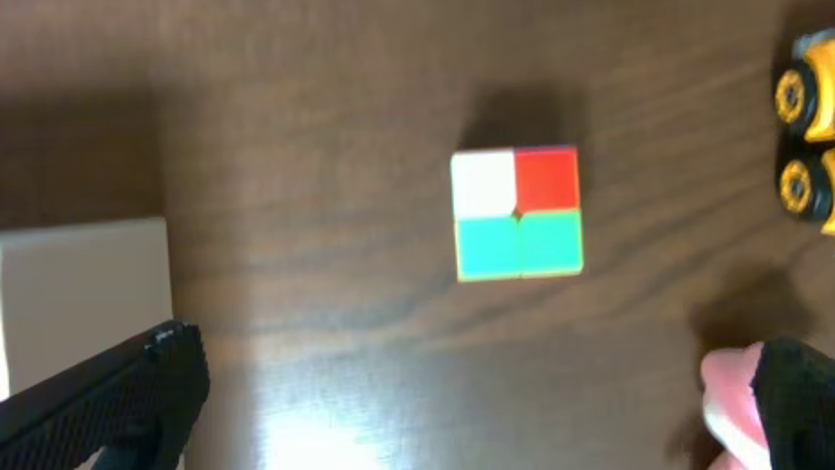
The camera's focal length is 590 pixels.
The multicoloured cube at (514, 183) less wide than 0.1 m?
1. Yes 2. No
1
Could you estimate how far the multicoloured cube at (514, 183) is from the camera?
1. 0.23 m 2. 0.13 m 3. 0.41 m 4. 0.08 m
1
